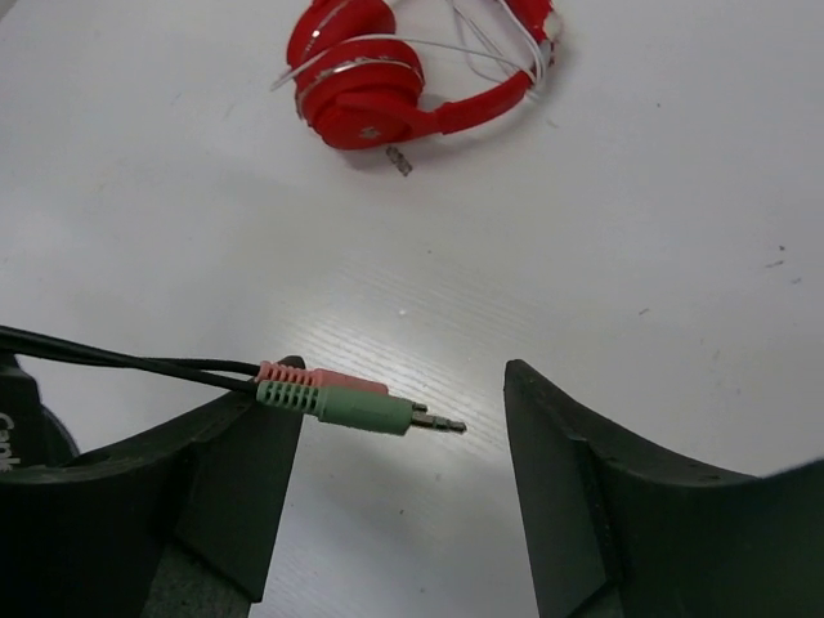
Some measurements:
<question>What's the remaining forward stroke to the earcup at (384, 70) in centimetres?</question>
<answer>24.7 centimetres</answer>
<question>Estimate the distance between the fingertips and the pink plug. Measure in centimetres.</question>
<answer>3.9 centimetres</answer>
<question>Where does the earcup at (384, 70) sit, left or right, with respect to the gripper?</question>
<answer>left</answer>
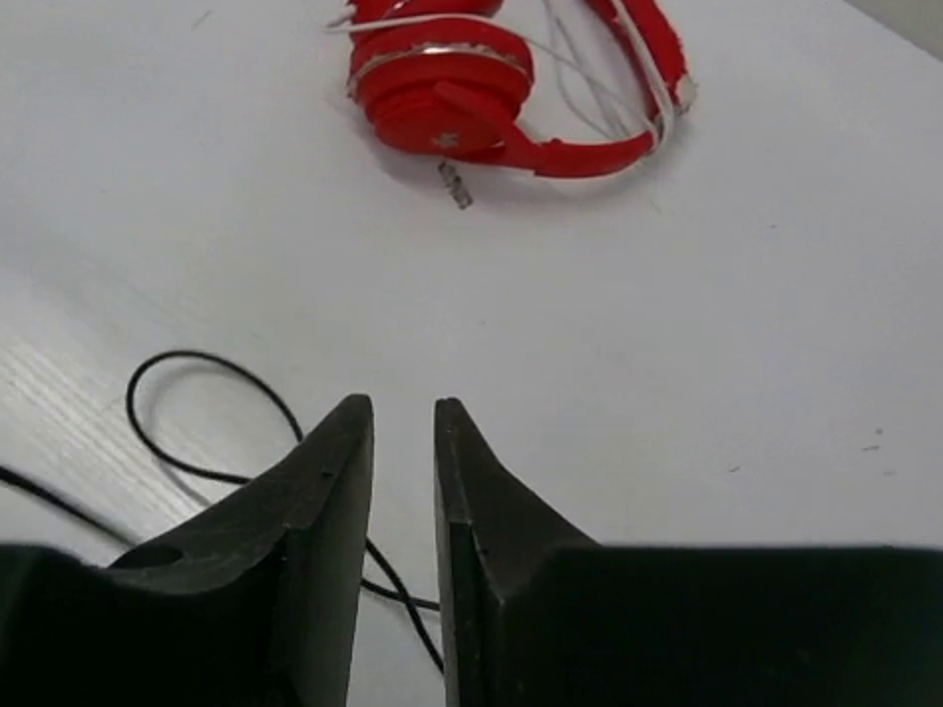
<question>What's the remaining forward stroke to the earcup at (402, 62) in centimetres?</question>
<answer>24.7 centimetres</answer>
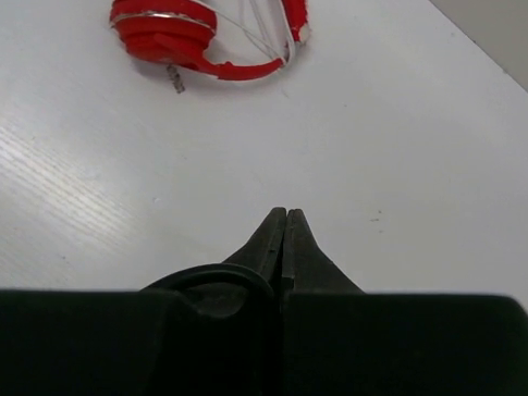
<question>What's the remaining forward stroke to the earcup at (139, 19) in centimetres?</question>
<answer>24.1 centimetres</answer>
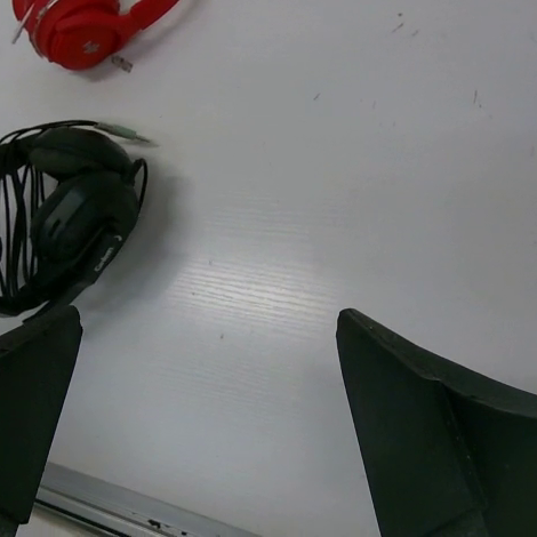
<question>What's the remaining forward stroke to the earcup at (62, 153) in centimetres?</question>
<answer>21.1 centimetres</answer>
